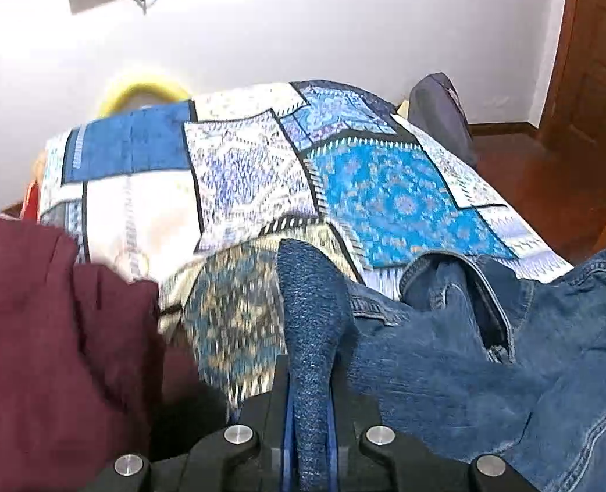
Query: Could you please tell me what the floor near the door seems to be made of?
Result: Reddish-brown wood, it seems.
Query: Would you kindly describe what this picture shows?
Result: A gripper holds a piece of blue denim clothing beside some dark red fabric, in front of a bed with a patchwork cover in a room with pale walls.
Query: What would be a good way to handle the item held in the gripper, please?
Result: Grip firmly and lift slowly.
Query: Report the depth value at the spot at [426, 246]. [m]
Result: 0.407
